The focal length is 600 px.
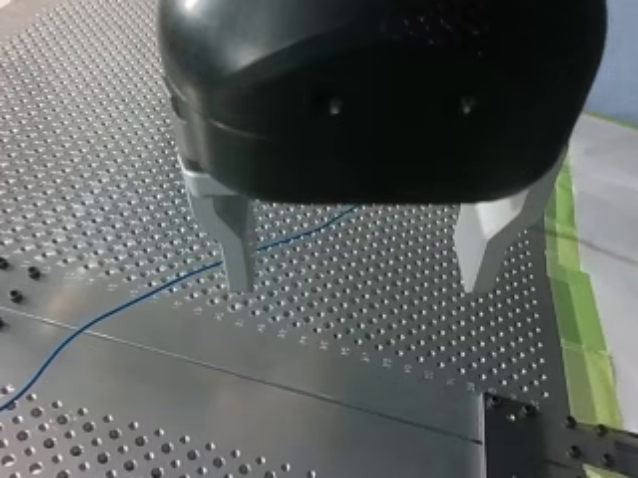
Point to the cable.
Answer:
(80, 331)

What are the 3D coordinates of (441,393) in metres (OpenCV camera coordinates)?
(0.110, 0.138, 0.539)

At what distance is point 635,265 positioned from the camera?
2.462 feet

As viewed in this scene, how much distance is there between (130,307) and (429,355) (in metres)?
0.279

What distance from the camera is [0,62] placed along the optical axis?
0.773 m

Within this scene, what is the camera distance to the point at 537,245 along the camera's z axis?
0.729 metres

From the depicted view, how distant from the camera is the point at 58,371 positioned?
0.474 meters

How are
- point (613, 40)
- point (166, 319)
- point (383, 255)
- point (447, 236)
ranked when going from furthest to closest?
point (613, 40) → point (447, 236) → point (383, 255) → point (166, 319)

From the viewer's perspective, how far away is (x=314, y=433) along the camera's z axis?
0.483m

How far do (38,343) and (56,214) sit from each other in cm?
15.9

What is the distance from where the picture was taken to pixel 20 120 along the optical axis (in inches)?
27.41

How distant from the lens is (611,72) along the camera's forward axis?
3.867 feet

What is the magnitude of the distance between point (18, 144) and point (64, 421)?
350 millimetres

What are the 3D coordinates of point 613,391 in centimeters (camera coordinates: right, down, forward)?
(28.3, 14.7, 58.5)

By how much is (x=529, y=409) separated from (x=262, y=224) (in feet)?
1.055

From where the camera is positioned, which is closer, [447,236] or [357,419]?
[357,419]

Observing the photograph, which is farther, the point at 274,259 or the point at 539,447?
the point at 274,259

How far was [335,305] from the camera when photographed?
0.589 m
